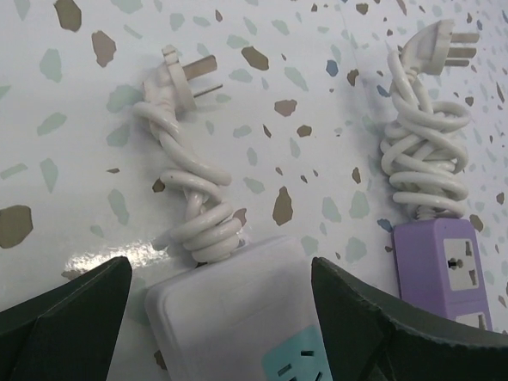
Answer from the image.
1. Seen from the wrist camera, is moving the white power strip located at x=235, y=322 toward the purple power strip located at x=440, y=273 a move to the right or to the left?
right
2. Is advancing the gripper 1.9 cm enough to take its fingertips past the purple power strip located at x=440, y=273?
no
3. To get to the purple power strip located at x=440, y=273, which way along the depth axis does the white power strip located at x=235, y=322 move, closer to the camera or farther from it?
farther
